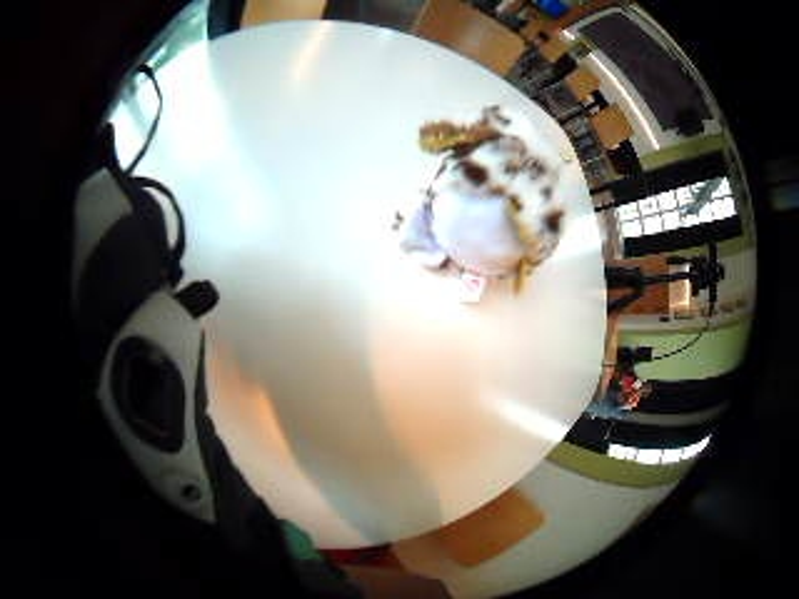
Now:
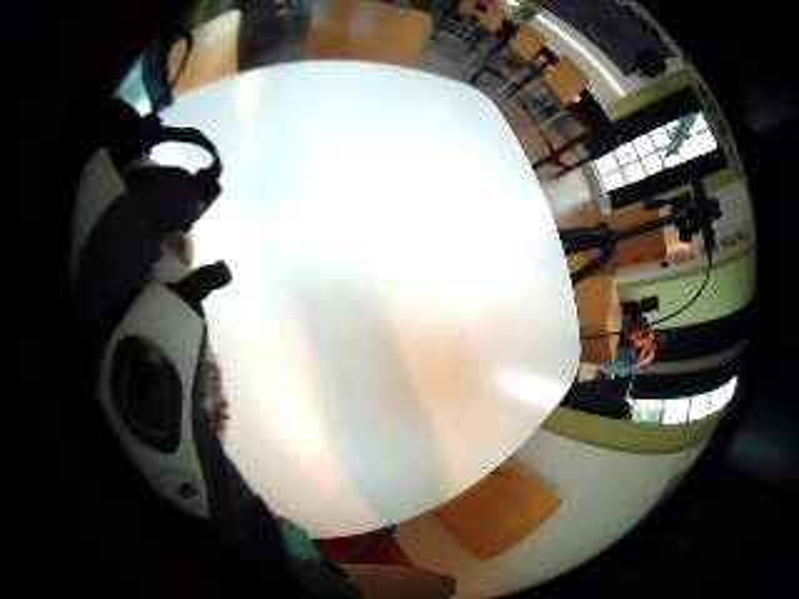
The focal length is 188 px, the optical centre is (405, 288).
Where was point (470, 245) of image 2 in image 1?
[574, 282]
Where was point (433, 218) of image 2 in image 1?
[561, 254]
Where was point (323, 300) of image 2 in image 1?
[506, 296]
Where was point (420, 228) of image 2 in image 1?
[556, 260]
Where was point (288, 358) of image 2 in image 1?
[469, 342]
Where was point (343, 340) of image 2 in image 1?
[509, 334]
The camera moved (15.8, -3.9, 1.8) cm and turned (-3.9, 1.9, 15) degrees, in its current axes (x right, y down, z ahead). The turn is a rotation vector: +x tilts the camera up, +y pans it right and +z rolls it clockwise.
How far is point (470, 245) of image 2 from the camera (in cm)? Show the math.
In image 1: (574, 282)
Lens distortion: too large to triangulate
Depth by eye ≈ 20.9 cm
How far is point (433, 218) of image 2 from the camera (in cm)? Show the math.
In image 1: (561, 254)
Lens distortion: too large to triangulate
Depth by eye ≈ 19.3 cm
